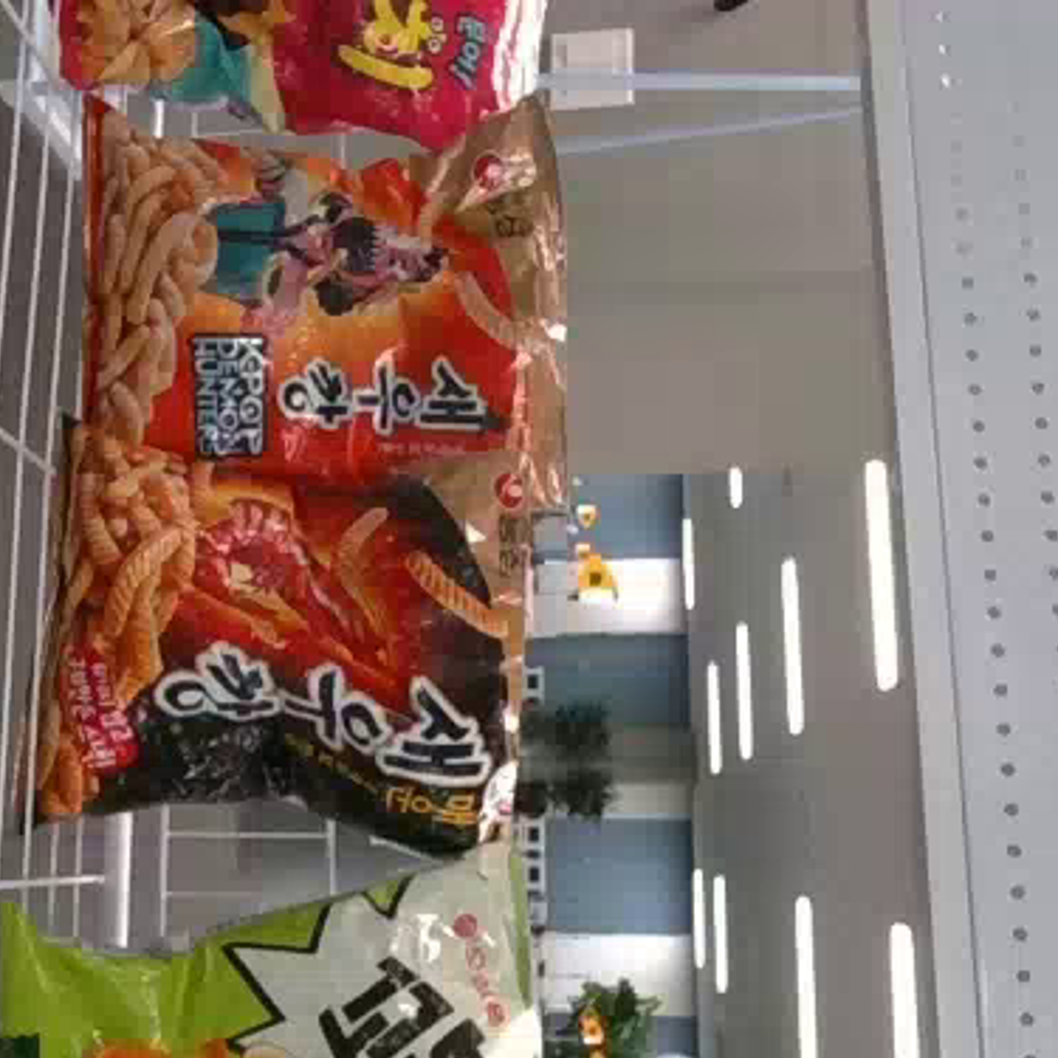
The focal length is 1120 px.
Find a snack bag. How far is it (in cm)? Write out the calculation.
Position in the image: (300, 317)
Opposite edges: (89, 301), (563, 304)
Size in pixels = √((563 - 89)² + (304 - 301)²) = 474 px
Physical size ≈ 19.9 cm
Depth = focal length · physical size / size in pixels = 1120 · 19.9 / 474 = 47.0 cm
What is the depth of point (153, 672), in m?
0.415
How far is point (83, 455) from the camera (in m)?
0.447
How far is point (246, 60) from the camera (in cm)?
48.7
